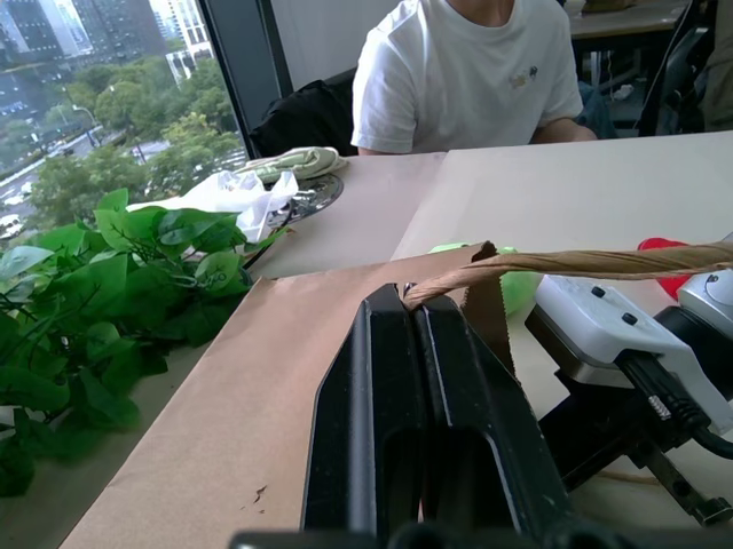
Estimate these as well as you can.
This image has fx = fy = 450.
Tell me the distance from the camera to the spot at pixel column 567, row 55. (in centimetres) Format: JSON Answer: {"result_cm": 87.1}
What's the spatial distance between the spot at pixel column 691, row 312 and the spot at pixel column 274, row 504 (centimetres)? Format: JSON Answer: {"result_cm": 18.2}
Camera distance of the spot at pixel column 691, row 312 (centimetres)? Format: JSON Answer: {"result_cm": 18.8}
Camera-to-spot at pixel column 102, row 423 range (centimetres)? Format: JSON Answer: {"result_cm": 32.9}
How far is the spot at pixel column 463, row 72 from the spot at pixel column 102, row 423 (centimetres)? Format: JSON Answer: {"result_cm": 79.1}
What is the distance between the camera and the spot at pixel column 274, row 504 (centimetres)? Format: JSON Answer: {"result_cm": 13.2}
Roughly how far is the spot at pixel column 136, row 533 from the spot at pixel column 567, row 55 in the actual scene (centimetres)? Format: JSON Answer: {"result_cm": 101.2}
